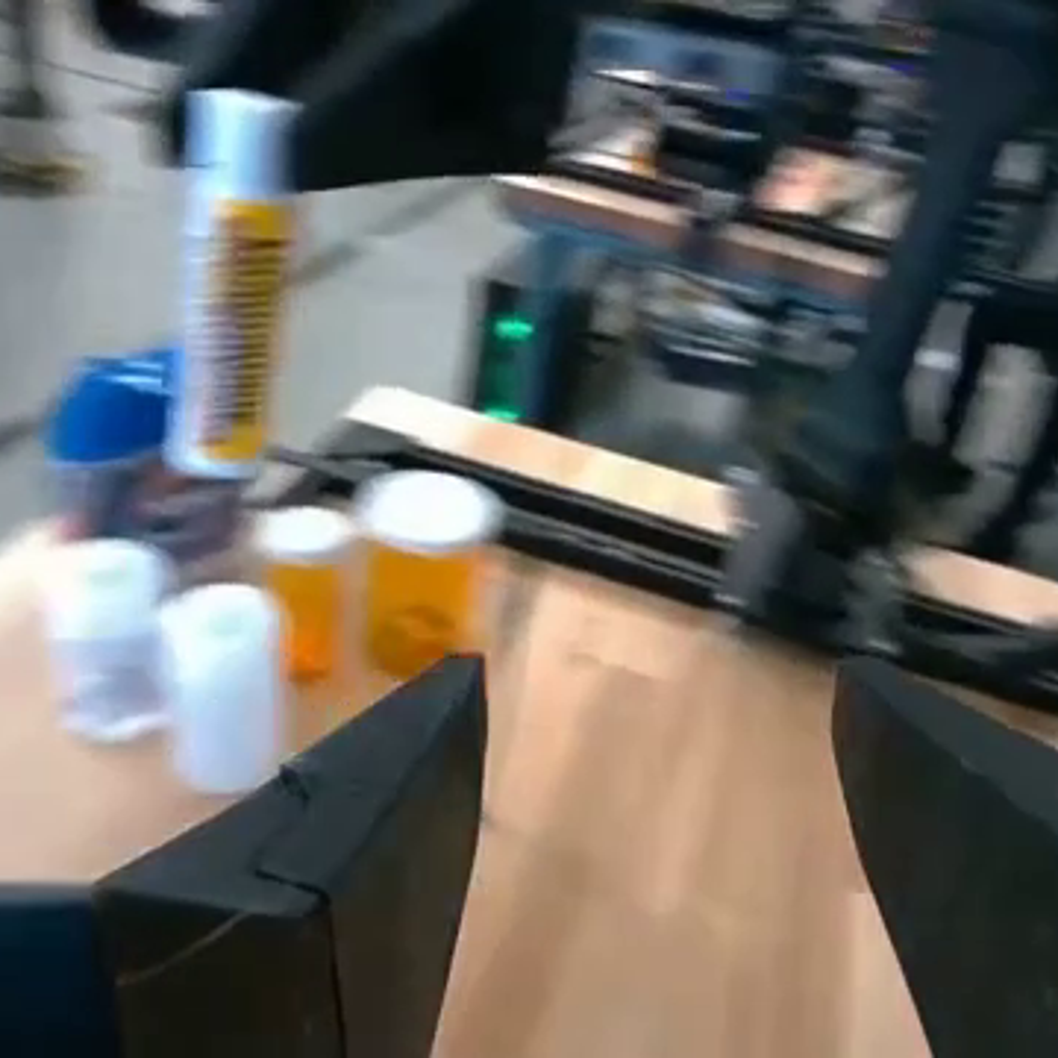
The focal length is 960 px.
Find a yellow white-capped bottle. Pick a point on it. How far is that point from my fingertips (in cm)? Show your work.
Where the fingertips would meet: pixel (679, 704), depth ≈ 11.0 cm
Yellow white-capped bottle: pixel (227, 351), depth ≈ 17.8 cm
Ahead = object depth - fingertip depth = 17.8 - 11.0 = 6.8 cm
Right of the fingertips ≈ -7.8 cm
Down from the fingertips ≈ -5.4 cm
Straight-line distance = √(ahead² + right² + down²) = √(6.8² + (-7.8)² + (-5.4)²) = 11.7 cm
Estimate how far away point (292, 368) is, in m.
2.812
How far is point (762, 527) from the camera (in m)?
0.726
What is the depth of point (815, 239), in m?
1.617
